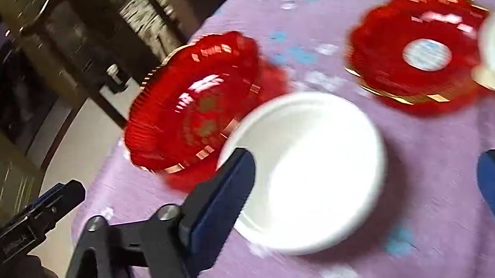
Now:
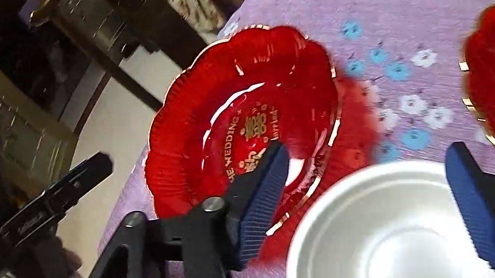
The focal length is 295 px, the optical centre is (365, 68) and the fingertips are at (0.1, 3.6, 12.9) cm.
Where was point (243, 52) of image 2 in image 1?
[201, 52]
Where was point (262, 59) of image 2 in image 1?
[215, 56]
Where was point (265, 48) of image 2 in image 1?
[217, 48]
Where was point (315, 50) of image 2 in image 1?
[248, 43]
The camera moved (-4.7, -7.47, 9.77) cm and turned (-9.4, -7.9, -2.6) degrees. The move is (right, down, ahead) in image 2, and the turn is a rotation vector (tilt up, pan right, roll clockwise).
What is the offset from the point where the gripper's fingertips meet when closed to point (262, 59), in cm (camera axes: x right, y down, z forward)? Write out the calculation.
In image 1: (215, 56)
Lens distortion: large, but it has little effect on this depth
With the camera's turn undone = (215, 56) rotated by (9.4, 7.9, 2.6) degrees = (262, 3)
Shift in y = 3 - 59 = -56 px
Pixels from centre = 3 - 68 = -65 px
Depth = (focal length · move down - pixels from centre · move ahead) / shift = (295 · (-7.47) - (-65) · 9.77) / (-56) = (-2203.65 - (-635.05)) / (-56) = -1568.6 / (-56) = 28.0 cm
Right of the camera ≈ -10.1 cm
Down from the camera ≈ -0.9 cm
Offset = (right, down, depth) - fingertips = (-10.1, -0.9, 28.0) - (0.1, 3.6, 12.9) = (-10.2, -4.5, 15.1) cm
Between the fingers? no
